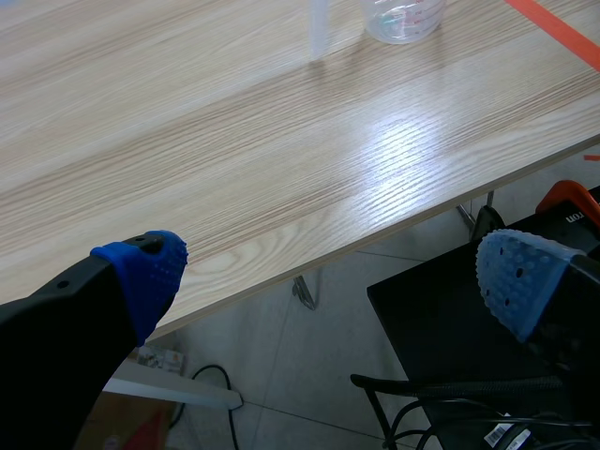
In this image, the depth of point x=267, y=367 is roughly 96.1 cm.
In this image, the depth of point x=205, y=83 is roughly 38.1 cm.
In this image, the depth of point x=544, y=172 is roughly 106.7 cm.
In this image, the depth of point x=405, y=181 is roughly 28.4 cm.
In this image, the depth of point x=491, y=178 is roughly 27.2 cm.
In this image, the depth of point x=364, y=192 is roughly 28.7 cm.
